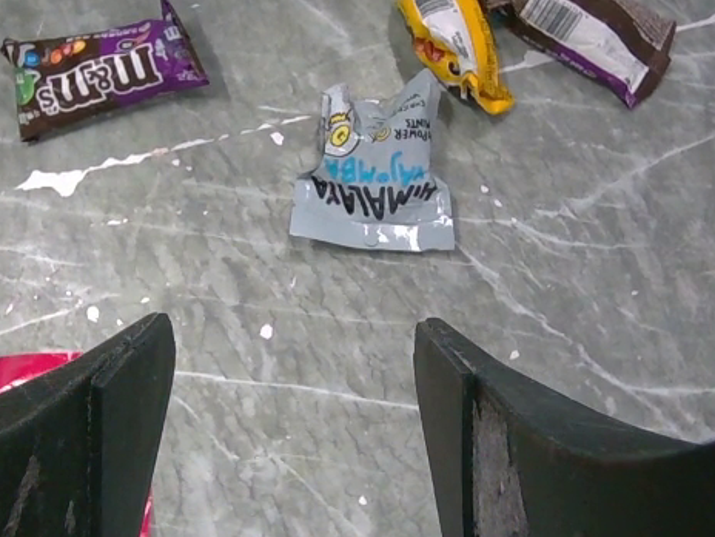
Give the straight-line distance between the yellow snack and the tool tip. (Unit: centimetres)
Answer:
About 24.9 cm from the yellow snack.
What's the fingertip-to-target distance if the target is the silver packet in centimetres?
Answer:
18.5 cm from the fingertips.
